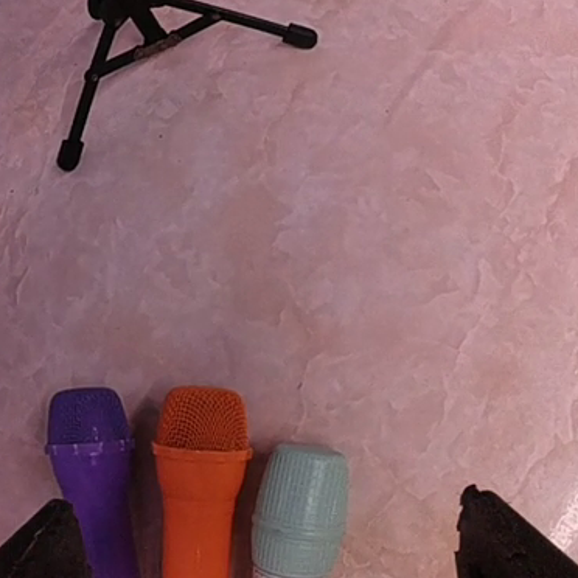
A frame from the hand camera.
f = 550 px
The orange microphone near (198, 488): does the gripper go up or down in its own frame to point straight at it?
down
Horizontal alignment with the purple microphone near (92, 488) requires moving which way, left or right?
left
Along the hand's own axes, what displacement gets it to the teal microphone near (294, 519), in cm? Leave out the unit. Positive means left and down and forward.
[-1.3, 12.0, 9.0]
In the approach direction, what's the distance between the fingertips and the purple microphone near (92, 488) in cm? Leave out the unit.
11.4
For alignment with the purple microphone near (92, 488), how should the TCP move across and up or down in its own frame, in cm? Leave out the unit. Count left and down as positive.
[8.8, 13.1]
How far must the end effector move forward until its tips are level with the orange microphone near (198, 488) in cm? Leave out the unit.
10.6
